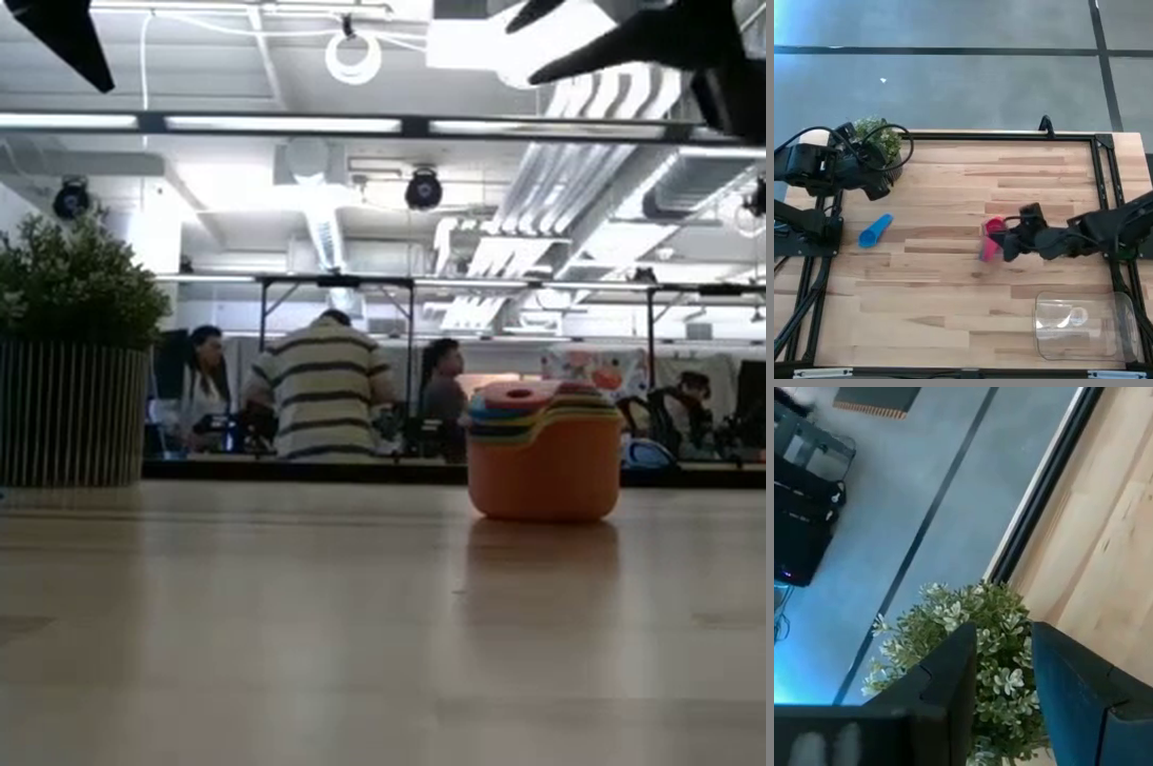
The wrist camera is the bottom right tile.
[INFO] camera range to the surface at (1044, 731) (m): 0.24
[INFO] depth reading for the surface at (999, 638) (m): 0.24
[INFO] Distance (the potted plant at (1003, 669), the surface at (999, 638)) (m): 0.02
